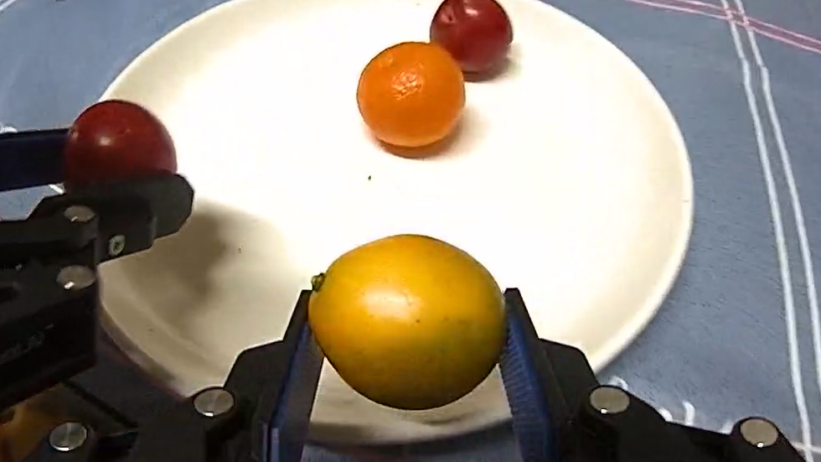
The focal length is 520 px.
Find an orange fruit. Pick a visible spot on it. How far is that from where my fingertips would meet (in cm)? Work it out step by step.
Where the fingertips would meet: pixel (418, 315), depth ≈ 12.9 cm
Orange fruit: pixel (409, 93), depth ≈ 19.9 cm
Ahead = object depth − fingertip depth = 19.9 − 12.9 = 7.0 cm
Right of the fingertips ≈ -0.3 cm
Down from the fingertips ≈ -6.7 cm
Total distance = √(ahead² + right² + down²) = √(7.0² + (-0.3)² + (-6.7)²) = 9.7 cm
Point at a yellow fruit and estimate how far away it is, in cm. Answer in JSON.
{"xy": [404, 313], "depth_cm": 9.4}
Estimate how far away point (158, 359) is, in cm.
12.6
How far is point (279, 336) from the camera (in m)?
0.16
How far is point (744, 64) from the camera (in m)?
0.26
